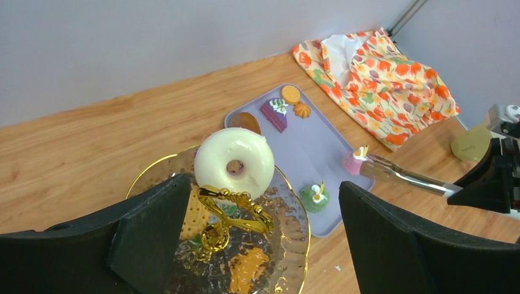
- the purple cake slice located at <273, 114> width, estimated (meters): 0.062
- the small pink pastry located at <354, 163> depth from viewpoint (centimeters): 51.6
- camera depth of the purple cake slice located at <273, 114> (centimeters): 55.5
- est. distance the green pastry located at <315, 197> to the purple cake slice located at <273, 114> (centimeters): 19.1
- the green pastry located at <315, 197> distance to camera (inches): 19.3
